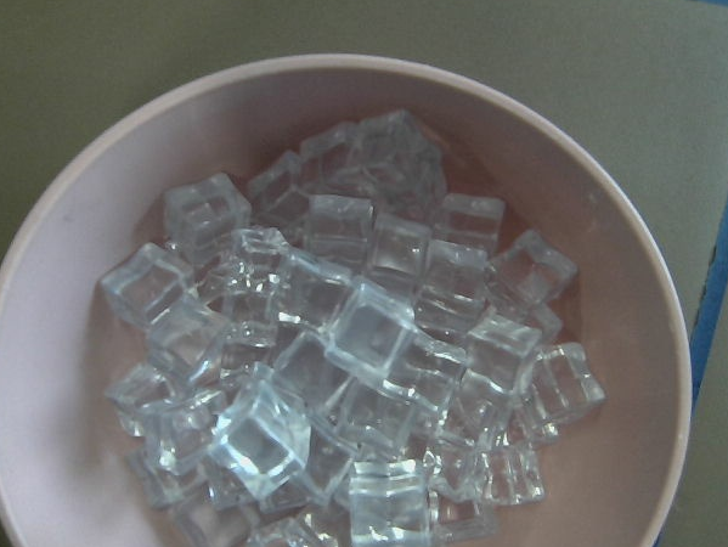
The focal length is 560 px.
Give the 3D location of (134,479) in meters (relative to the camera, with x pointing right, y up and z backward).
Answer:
(-0.086, -0.078, -0.210)

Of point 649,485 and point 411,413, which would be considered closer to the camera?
point 649,485

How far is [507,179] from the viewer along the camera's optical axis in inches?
7.42

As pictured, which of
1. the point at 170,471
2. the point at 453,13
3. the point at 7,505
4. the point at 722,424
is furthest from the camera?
the point at 722,424

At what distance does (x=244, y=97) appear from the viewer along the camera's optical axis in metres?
0.15

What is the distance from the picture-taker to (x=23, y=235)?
0.486ft

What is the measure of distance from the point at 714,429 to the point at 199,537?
238 mm

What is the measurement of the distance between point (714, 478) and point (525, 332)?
157 mm

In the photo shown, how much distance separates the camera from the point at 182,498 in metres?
0.21

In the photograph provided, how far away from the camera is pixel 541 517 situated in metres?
0.21

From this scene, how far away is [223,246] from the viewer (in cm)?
20.0

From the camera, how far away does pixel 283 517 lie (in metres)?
0.21

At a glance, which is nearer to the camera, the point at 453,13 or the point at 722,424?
the point at 453,13

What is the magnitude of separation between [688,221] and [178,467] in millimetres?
237

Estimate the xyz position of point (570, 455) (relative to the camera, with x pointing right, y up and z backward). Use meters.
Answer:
(0.076, -0.067, -0.206)

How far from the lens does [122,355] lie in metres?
0.21

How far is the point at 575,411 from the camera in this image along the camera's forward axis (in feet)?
0.66

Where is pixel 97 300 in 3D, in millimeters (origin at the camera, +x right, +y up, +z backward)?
(-93, -10, -195)

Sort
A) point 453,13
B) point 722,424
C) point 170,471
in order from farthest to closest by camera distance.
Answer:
point 722,424 > point 453,13 > point 170,471

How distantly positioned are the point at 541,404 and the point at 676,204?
0.12 meters

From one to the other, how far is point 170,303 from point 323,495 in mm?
88

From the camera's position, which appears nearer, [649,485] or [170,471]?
[649,485]

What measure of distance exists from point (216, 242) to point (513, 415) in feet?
0.41
